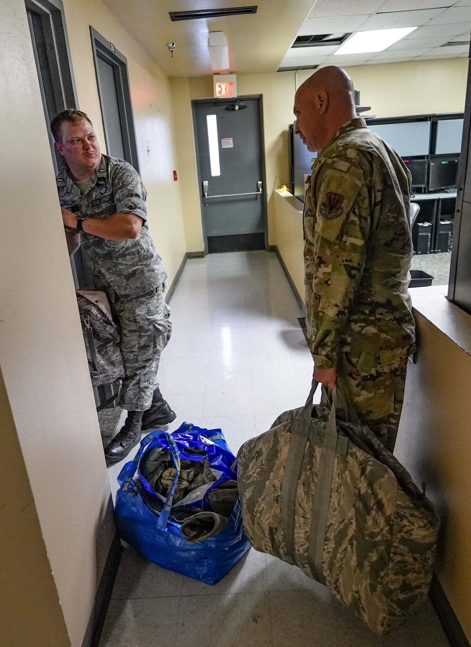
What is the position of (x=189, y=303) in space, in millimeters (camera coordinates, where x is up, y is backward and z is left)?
(189, -4449, 449)

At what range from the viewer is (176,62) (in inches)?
194

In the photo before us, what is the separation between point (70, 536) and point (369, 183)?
120 centimetres

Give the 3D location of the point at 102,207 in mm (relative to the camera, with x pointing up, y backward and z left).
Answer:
(490, -1950, 564)

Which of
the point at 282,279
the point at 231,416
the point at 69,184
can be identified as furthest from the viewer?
the point at 282,279

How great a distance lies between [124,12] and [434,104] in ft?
15.0

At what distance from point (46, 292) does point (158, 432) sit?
2.69ft

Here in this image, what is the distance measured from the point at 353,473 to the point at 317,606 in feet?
1.63

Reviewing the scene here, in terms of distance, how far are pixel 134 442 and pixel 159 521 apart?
2.65 ft

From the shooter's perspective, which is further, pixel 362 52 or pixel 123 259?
pixel 362 52

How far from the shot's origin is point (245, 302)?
4375mm

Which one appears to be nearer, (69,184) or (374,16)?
(69,184)

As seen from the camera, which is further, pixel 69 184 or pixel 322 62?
pixel 322 62

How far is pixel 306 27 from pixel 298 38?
60cm

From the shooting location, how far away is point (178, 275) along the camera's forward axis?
213 inches

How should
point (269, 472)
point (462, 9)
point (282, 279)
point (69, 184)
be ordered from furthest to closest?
point (282, 279), point (462, 9), point (69, 184), point (269, 472)

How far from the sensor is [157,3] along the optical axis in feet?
9.95

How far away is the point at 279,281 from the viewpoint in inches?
198

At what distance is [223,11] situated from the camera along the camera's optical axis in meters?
3.38

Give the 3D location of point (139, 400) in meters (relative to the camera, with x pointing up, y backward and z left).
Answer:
(-0.37, -2.20, 0.46)

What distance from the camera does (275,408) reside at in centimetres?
248

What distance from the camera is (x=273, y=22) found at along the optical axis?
3732 millimetres

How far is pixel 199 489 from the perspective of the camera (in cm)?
155
